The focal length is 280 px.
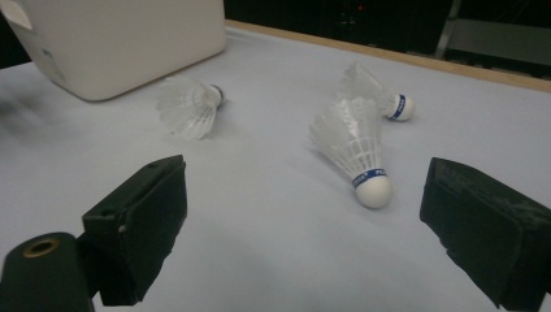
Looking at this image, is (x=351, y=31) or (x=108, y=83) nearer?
(x=108, y=83)

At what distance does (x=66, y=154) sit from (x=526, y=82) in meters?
0.596

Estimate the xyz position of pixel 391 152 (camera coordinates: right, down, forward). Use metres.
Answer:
(0.109, -0.003, 0.264)

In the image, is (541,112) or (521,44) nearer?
(541,112)

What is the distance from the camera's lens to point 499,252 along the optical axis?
0.206 feet

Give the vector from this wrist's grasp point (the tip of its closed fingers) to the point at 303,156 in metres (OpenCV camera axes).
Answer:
(0.017, -0.006, 0.151)

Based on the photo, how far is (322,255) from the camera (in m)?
0.187

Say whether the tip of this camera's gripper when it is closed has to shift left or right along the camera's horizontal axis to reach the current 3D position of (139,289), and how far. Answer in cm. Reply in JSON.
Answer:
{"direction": "left", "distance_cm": 4.1}

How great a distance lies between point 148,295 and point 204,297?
0.112ft

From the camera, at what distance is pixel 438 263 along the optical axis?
18.0cm

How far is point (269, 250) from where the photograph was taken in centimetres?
19.1

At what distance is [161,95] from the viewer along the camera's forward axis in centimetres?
27.9

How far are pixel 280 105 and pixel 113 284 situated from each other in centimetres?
28.9

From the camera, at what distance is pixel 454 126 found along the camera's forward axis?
0.294 metres

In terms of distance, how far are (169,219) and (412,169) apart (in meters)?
0.224

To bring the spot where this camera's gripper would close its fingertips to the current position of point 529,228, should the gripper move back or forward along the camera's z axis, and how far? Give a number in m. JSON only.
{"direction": "back", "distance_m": 0.056}

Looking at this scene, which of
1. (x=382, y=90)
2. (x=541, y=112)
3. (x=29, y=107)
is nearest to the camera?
(x=382, y=90)

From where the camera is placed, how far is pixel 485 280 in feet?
0.219

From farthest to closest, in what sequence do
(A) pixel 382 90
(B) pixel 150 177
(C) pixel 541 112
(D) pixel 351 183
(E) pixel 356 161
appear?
1. (C) pixel 541 112
2. (A) pixel 382 90
3. (D) pixel 351 183
4. (E) pixel 356 161
5. (B) pixel 150 177

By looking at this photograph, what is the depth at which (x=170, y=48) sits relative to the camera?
1.258ft

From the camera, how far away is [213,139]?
286 mm

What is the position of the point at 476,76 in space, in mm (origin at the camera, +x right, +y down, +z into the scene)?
(307, -122, 428)

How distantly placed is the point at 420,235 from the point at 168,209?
0.592 feet

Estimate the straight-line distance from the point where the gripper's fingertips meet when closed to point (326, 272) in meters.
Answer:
0.097

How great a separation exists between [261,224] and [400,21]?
1.903m

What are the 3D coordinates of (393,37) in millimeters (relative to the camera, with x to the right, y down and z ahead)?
(758, -762, 1806)

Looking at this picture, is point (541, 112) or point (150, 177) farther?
point (541, 112)
